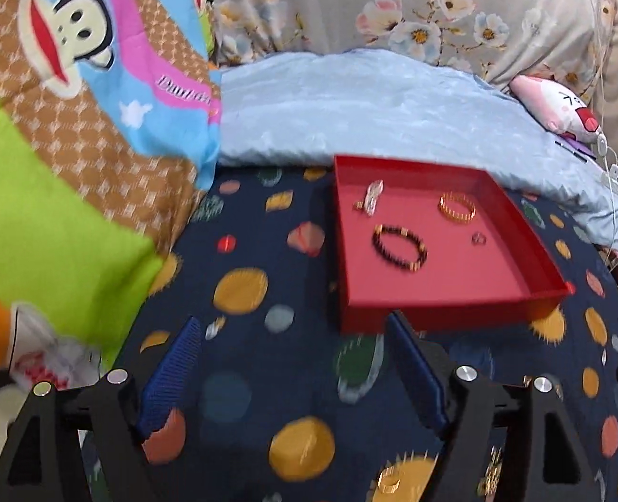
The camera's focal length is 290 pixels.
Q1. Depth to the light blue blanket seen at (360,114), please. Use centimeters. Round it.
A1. 53 cm

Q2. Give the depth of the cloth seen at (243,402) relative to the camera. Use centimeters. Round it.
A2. 19 cm

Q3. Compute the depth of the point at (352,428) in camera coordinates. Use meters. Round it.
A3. 0.18 m

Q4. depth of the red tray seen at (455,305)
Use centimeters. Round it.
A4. 21 cm

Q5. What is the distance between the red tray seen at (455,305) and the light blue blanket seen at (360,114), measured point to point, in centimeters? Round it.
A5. 45 cm

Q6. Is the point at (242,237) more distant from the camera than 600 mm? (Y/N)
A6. N

